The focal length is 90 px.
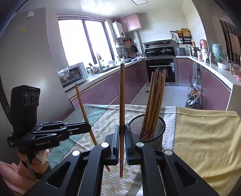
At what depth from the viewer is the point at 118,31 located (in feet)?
6.498

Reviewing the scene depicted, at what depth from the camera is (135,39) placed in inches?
93.46

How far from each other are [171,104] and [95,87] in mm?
1353

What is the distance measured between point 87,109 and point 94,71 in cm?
123.2

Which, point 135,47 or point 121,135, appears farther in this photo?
point 135,47

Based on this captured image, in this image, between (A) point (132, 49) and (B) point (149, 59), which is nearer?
(B) point (149, 59)

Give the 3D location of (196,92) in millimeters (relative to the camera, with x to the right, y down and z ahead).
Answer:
(1206, -193, 1111)

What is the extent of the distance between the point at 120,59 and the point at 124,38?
85.9 centimetres

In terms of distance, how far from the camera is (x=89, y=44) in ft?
5.270

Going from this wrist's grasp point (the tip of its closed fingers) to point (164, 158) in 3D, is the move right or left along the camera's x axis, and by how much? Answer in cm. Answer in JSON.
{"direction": "right", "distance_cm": 3.4}

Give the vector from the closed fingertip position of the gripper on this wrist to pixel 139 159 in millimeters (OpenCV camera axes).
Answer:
(15, 9, -63)

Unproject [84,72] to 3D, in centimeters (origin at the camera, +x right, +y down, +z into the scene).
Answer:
(-46.7, -40.1, 105.9)

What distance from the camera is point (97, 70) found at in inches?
64.09

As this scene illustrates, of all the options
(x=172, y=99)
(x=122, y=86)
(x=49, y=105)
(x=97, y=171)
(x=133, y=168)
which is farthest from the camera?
(x=172, y=99)

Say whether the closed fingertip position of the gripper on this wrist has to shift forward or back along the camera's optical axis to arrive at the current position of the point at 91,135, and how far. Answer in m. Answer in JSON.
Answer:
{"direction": "forward", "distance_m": 0.035}

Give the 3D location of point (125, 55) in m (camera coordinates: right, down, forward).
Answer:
(0.119, -1.438, 2.424)

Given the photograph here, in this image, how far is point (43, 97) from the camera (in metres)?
0.482

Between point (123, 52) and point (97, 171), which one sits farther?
point (123, 52)

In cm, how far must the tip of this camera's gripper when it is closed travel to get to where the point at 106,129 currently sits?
25.1

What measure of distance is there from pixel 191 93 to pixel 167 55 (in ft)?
3.814

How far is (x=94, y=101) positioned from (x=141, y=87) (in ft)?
5.067

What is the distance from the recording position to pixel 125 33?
7.306ft

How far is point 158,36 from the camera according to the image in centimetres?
201.6

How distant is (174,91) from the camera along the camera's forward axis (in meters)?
1.869

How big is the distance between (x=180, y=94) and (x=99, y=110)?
1.878 m

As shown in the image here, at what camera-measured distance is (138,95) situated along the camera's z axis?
6.904ft

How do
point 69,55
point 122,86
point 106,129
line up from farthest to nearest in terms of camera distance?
point 69,55 > point 106,129 > point 122,86
